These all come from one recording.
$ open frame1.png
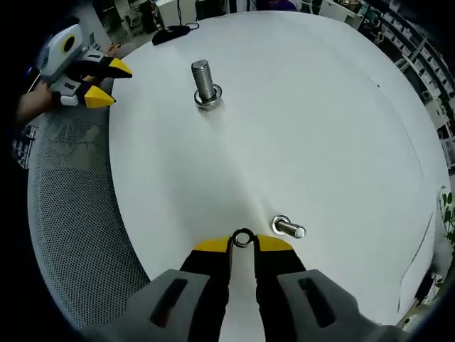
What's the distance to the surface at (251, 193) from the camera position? Roughly 15.9 cm
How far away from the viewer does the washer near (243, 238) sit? Roughly 12.2 cm
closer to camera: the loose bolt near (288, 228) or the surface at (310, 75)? The loose bolt near (288, 228)
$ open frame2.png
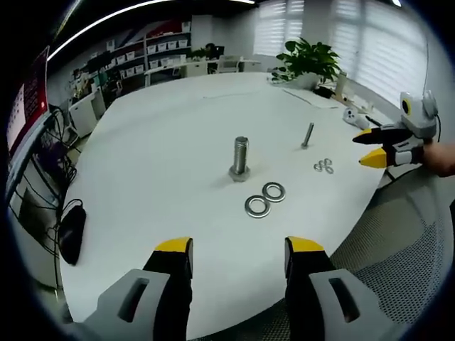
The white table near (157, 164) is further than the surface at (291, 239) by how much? Roughly 15.9 cm
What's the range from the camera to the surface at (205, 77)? Roughly 84.7 cm
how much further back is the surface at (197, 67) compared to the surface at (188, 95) Roughly 172.4 cm
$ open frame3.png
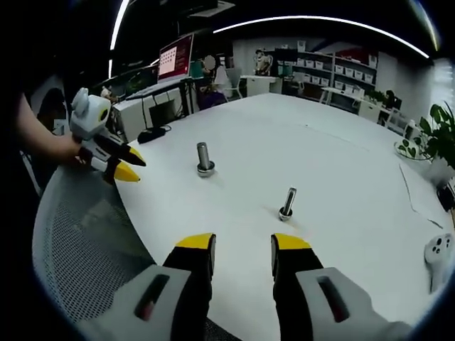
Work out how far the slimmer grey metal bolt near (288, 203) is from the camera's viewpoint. Roughly 18.9 cm
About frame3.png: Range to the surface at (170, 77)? Roughly 67.6 cm
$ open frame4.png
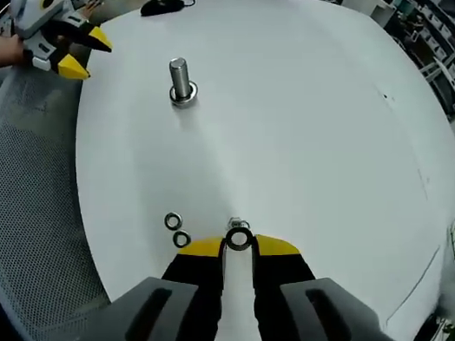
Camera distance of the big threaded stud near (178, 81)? Roughly 18.4 cm
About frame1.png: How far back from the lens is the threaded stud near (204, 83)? Roughly 14.9 cm
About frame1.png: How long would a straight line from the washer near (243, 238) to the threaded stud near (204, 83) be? Roughly 16.6 cm
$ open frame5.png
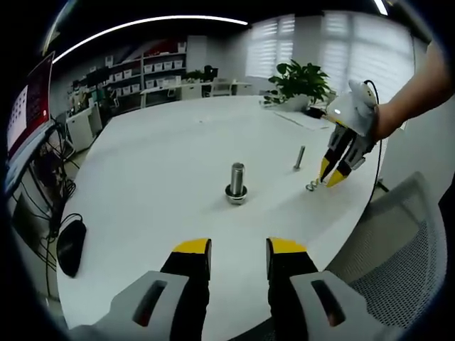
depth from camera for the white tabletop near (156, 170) Roughly 30.4 cm
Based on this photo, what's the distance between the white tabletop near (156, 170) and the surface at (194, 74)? Roughly 336.2 cm
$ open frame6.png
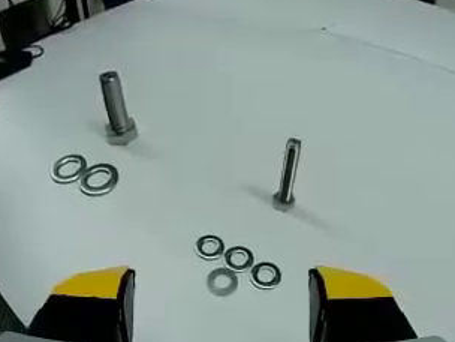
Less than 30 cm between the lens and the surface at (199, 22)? No
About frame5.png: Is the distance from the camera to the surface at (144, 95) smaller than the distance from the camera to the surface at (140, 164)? No
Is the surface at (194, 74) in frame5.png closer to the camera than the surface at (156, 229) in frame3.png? No
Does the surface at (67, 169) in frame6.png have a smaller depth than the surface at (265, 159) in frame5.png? Yes
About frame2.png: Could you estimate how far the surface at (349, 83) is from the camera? Roughly 97.5 cm
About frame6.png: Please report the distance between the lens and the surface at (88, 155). Roughly 28.0 cm
